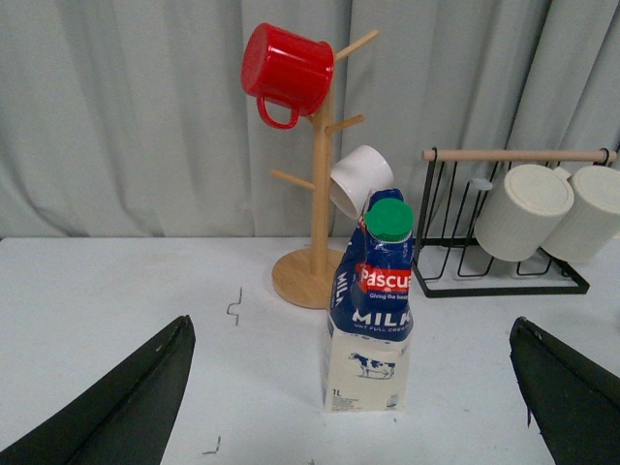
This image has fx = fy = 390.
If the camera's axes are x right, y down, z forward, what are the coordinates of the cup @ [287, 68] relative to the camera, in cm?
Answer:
(-2.0, -15.4, 34.9)
